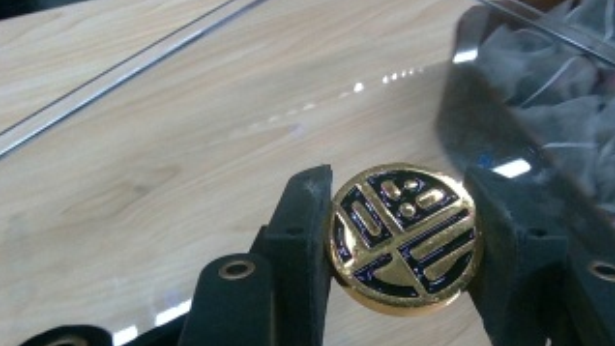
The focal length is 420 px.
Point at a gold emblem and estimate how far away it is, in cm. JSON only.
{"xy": [405, 234], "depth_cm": 8.9}
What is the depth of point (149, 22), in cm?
31.5
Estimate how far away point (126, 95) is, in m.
0.270
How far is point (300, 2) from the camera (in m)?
0.330
